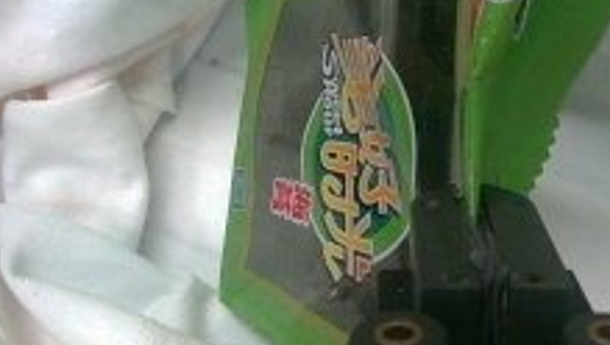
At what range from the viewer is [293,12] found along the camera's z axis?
16.2 cm

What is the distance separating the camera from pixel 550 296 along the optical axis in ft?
0.226

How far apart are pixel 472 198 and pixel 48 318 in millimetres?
150

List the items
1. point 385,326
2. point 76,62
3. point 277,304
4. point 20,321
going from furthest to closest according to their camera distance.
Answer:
point 76,62 → point 20,321 → point 277,304 → point 385,326

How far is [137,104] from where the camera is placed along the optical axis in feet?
0.799

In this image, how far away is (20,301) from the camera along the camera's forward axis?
0.659 feet

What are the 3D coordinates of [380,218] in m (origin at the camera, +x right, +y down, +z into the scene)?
(0.014, 0.008, 0.108)

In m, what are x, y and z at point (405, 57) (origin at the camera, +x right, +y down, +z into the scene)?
(0.016, -0.018, 0.096)

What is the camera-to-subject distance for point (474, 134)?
0.086 meters

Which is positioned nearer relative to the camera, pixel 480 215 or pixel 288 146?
pixel 480 215

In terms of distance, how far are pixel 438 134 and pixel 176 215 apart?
0.166 metres

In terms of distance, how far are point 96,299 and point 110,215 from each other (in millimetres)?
40

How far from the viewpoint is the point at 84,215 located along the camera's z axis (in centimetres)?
22.8

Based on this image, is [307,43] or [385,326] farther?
[307,43]

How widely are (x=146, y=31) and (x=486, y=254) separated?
0.166m

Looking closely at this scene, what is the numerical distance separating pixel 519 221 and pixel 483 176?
1.0cm

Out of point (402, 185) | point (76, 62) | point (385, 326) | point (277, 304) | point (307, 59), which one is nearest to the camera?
point (385, 326)

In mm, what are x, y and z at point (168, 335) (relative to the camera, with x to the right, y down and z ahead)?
(-38, 47, 180)

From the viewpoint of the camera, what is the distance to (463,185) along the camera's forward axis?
0.292 ft

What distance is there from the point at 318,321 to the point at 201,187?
109 mm

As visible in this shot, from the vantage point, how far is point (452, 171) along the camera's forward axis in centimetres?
9.1

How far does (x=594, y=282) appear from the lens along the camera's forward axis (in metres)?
0.162

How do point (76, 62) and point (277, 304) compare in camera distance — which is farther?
point (76, 62)
